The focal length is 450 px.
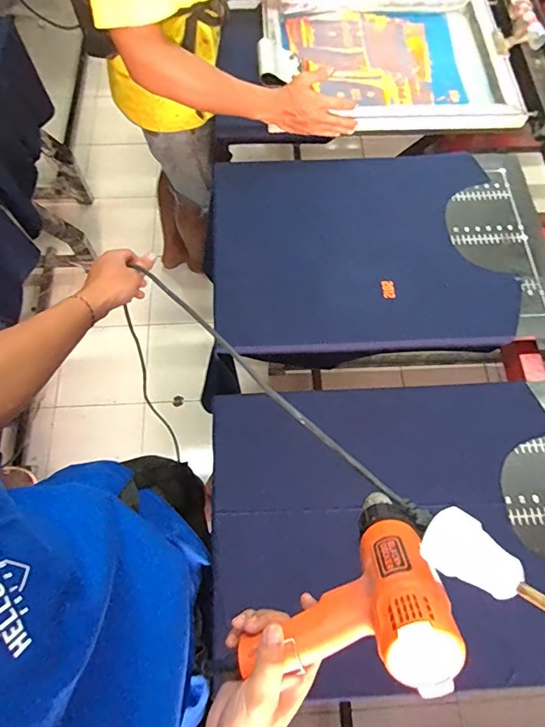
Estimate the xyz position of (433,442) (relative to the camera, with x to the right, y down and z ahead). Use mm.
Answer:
(239, 117, 673)

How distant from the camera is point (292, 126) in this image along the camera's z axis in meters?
0.897

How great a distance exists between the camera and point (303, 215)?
2.704 feet

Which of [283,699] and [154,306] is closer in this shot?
[283,699]

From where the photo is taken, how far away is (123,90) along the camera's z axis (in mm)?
1025

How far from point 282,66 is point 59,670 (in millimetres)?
1054

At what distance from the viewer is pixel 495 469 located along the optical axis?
66.2cm

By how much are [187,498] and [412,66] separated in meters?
1.047

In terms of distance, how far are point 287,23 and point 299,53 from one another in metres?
0.125

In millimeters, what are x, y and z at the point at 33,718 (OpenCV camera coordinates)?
(-120, 178, 227)

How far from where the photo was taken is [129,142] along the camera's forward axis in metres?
2.266

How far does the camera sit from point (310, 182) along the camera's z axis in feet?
2.761

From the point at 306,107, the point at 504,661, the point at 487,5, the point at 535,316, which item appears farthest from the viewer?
the point at 487,5

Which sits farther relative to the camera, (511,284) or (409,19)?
(409,19)

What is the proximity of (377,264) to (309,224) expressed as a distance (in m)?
0.142

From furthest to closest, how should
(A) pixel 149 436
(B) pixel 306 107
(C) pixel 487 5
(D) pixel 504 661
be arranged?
(A) pixel 149 436 > (C) pixel 487 5 > (B) pixel 306 107 > (D) pixel 504 661

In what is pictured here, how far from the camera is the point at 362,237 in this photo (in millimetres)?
818

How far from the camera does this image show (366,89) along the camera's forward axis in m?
0.994

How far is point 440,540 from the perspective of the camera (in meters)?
0.353

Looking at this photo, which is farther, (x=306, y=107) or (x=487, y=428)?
(x=306, y=107)

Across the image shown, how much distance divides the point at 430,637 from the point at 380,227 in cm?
67.5

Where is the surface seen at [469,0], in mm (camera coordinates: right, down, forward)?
(480, -881, 1101)

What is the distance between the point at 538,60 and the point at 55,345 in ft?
3.934
